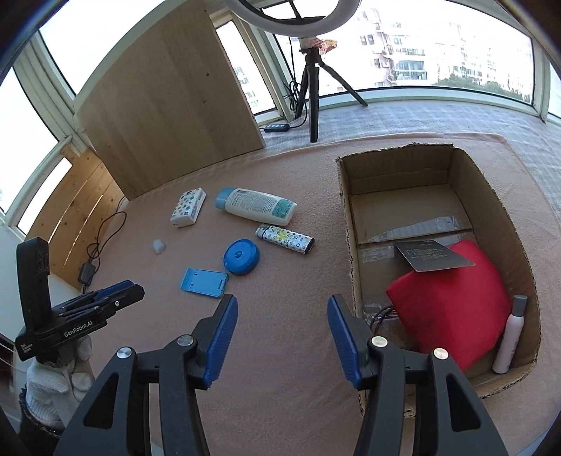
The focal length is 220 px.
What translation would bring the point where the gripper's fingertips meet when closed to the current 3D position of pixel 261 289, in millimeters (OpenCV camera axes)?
(-25, 19, 125)

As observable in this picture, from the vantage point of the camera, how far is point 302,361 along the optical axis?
192 millimetres

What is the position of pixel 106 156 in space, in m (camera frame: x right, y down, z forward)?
(-0.576, -0.285, 0.494)

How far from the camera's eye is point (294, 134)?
0.431 metres

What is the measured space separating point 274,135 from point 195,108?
0.648ft

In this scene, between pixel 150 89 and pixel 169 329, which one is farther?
pixel 150 89

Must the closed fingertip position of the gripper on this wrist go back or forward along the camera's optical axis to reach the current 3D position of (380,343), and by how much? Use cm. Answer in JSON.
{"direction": "back", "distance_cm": 5.9}

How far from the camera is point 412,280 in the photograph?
0.139 m

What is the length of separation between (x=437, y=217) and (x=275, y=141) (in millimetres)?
365

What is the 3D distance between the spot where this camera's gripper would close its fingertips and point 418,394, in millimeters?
93

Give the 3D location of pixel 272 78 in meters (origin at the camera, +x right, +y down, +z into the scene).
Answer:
(-0.020, -0.374, 0.386)

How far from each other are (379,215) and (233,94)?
363mm

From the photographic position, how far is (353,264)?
0.165 meters

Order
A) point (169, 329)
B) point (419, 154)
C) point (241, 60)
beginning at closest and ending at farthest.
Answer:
point (419, 154), point (169, 329), point (241, 60)

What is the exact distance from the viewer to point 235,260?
0.905 feet

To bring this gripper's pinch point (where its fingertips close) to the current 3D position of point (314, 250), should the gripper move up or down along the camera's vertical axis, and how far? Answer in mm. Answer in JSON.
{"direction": "up", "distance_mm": 27}

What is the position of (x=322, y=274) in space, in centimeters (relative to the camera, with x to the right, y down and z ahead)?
(4.5, 3.5, 23.7)

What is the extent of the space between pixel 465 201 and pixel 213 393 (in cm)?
38.3

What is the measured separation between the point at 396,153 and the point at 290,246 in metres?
0.175

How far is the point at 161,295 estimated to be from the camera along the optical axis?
0.311 metres

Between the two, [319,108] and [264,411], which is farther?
[319,108]

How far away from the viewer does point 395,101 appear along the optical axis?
396mm

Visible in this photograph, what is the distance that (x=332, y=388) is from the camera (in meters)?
0.166

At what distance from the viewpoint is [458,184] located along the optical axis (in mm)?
202

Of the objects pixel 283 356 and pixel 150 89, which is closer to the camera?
pixel 283 356

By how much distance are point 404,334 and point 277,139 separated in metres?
0.438

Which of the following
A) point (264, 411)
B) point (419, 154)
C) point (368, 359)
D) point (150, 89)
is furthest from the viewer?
point (150, 89)
